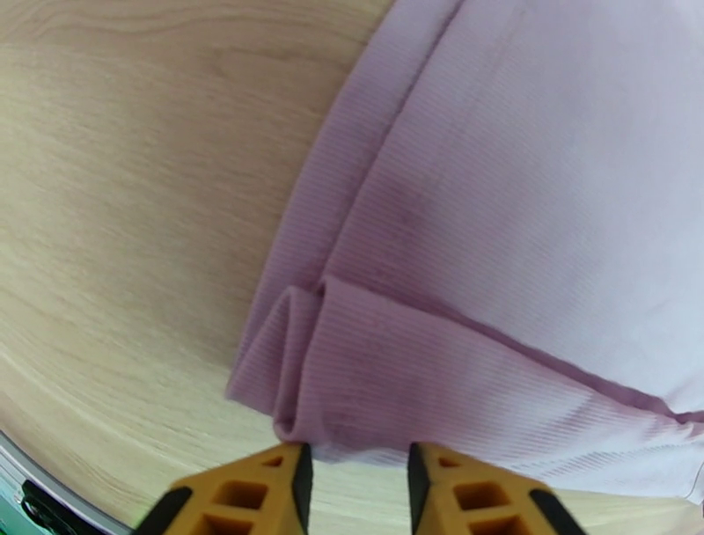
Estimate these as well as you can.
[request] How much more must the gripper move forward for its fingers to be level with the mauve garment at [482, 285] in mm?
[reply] 32
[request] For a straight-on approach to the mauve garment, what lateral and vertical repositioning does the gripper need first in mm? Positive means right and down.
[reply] [+35, -34]
